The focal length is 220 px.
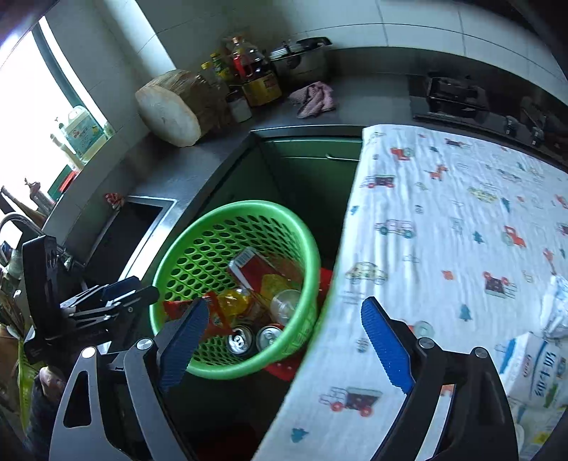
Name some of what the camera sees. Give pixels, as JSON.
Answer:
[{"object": "milk carton", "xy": [536, 369]}, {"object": "stove", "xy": [458, 96]}]

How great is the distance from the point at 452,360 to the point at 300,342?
0.175 m

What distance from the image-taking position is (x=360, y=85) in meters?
0.570

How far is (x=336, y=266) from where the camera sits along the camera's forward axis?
0.831 feet

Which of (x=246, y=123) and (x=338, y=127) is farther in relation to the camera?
(x=246, y=123)

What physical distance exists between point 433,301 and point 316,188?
21.25 inches

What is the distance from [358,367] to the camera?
0.578ft

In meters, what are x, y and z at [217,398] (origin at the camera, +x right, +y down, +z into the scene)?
(-0.248, 0.592, 0.641)

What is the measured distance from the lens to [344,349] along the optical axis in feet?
0.629

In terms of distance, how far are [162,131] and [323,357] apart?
884mm

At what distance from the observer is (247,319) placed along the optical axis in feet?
1.217

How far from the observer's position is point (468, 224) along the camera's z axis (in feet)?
0.675

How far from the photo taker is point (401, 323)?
0.272 ft

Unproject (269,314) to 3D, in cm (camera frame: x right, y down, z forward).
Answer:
(-2.4, 12.6, 36.1)

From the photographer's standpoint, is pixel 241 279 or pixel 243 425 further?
pixel 243 425

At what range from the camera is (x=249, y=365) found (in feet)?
0.645

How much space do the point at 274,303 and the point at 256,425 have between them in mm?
829

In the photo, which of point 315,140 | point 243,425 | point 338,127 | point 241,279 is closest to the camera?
point 241,279
